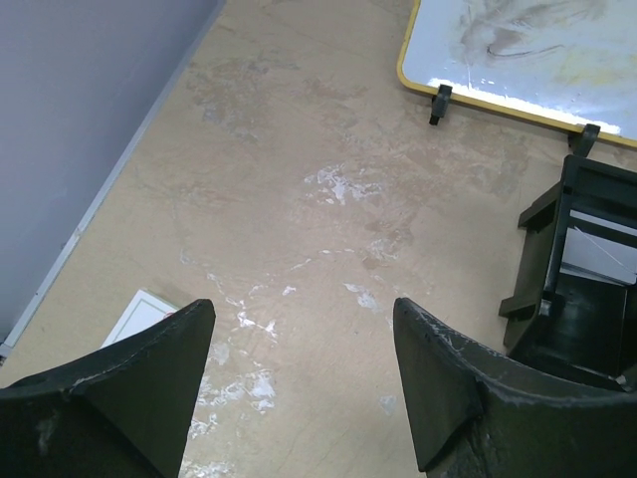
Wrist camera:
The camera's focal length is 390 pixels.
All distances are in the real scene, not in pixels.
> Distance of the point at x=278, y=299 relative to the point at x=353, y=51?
29.7 centimetres.
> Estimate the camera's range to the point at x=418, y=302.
36.0 centimetres.
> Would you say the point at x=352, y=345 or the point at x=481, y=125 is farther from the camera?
The point at x=481, y=125.
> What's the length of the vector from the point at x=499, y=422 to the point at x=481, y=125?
40.8 centimetres.
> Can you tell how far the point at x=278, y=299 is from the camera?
36.4 centimetres.
